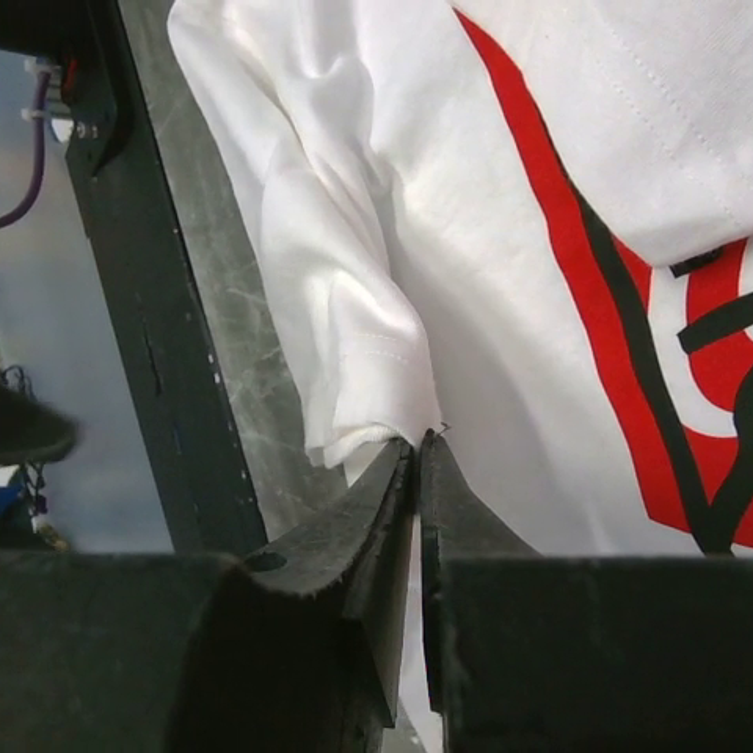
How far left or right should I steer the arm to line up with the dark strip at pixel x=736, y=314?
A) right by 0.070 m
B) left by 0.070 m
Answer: A)
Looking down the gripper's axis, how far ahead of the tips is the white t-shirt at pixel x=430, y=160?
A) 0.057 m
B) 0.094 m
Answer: B)
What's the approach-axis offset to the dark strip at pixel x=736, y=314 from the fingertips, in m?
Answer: 0.016 m
